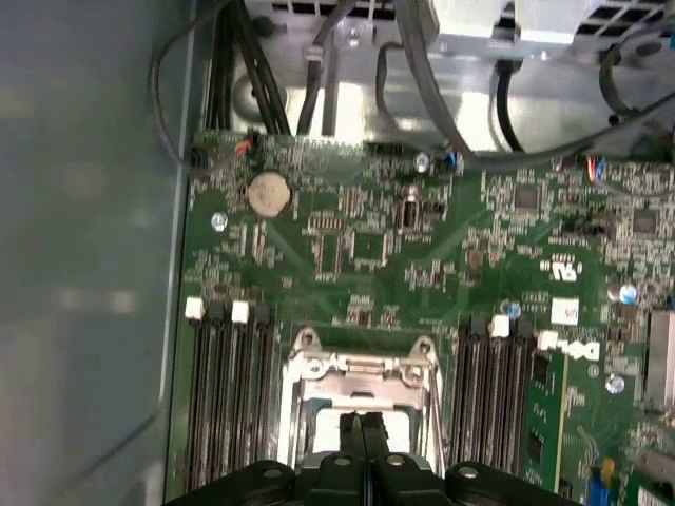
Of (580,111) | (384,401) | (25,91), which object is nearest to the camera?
(25,91)

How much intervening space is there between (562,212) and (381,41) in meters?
0.125

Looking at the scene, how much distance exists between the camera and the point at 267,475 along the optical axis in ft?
0.324

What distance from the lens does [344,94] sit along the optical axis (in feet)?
0.707

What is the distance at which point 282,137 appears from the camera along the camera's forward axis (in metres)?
0.202

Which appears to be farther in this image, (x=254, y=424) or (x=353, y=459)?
(x=254, y=424)

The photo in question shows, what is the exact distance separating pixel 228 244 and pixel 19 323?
0.341 ft

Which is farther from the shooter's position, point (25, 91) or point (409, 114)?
point (409, 114)

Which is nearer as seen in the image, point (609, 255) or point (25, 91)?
point (25, 91)

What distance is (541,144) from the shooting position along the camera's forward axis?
0.699 feet

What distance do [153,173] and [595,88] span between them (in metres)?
0.220

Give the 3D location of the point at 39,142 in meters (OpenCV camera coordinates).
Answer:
(-0.076, -0.029, 0.106)

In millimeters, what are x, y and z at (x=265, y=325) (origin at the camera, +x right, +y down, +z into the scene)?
(-31, 30, 186)

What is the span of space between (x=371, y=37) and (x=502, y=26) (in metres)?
0.106

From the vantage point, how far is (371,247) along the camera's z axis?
200 millimetres

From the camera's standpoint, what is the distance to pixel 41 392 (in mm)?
112

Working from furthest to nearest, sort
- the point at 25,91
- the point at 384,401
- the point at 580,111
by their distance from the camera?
the point at 580,111
the point at 384,401
the point at 25,91

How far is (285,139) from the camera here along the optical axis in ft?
0.662

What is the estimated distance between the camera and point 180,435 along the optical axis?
0.198 metres

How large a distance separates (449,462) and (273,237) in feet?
0.444

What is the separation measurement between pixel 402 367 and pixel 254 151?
120 millimetres

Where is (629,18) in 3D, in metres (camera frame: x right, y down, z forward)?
(0.136, -0.110, 0.191)

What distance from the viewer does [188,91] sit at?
0.197 m
